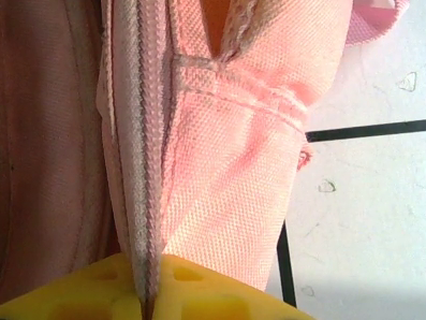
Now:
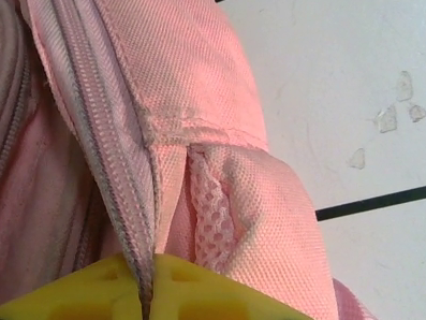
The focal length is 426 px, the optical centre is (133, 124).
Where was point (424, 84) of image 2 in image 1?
out of view
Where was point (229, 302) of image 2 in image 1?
on the gripper
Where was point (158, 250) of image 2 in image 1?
moved
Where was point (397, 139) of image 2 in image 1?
out of view
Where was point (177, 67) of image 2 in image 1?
out of view
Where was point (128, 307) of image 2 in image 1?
on the gripper
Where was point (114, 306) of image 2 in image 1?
on the gripper
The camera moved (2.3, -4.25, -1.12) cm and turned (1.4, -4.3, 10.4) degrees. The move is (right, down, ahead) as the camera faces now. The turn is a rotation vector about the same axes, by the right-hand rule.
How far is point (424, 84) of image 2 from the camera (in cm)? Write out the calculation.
In image 1: out of view, so can't triangulate
Estimated depth: about 15.1 cm
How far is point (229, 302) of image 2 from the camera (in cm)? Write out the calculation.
In image 1: it moves with the camera, so can't triangulate
Estimated depth: about 7.1 cm
